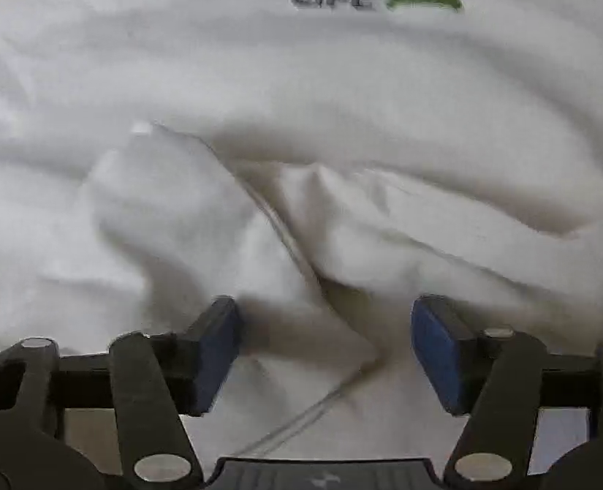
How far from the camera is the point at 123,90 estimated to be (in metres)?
0.232

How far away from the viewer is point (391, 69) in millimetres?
205

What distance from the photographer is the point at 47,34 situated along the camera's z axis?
26.5cm

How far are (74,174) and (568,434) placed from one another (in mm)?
207

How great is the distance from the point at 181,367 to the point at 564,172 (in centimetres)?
14.5

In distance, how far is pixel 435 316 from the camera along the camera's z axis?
0.389 feet

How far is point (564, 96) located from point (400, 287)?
0.102 meters

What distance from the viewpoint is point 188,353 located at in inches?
4.06

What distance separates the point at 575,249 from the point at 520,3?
125 millimetres

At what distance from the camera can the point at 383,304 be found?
15.9cm

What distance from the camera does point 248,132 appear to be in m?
0.208

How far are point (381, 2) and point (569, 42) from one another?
8.5 cm

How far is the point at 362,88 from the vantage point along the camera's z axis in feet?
0.672

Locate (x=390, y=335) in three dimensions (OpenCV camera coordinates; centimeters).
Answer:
(2.6, 2.7, 15.9)

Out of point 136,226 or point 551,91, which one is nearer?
point 136,226

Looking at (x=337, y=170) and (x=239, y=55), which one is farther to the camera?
(x=239, y=55)

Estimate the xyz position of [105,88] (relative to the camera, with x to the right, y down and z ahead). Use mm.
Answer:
(-92, -71, 235)

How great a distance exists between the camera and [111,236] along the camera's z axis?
16.0 cm

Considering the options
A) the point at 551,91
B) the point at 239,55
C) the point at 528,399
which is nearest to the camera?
the point at 528,399

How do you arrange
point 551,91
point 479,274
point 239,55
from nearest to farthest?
point 479,274
point 551,91
point 239,55

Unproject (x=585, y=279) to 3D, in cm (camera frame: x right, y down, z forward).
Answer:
(8.3, 1.2, 14.5)

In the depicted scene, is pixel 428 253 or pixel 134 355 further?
pixel 428 253

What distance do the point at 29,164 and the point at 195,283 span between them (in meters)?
0.125
